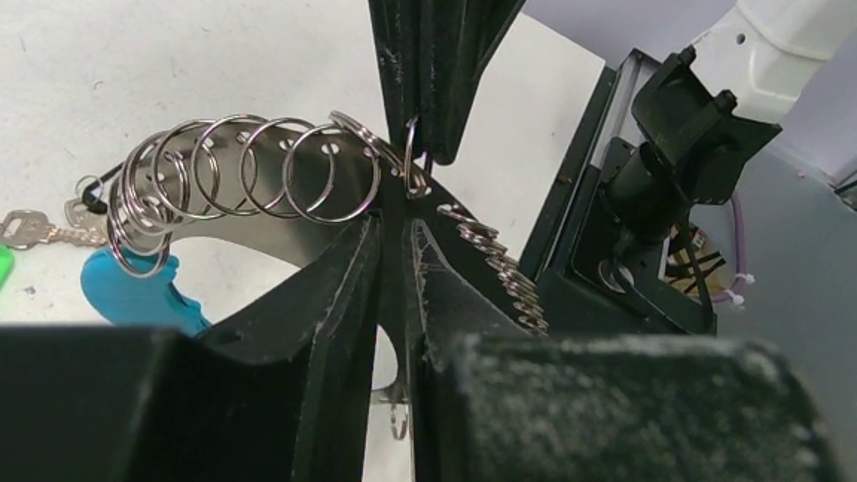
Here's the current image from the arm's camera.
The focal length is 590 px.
Would the gripper's fingertips stop short of the silver key at [24, 228] on a forward move of 20cm?

No.

The silver key at [24, 228] is fixed. To meet it, should the coil at [481, 235] go farther from the camera or closer to the camera? Reply with one of those two words.

Farther.

Toward which side of the frame must the silver key at [24, 228] be moved to get to the coil at [481, 235]? Say left or right.

Right.

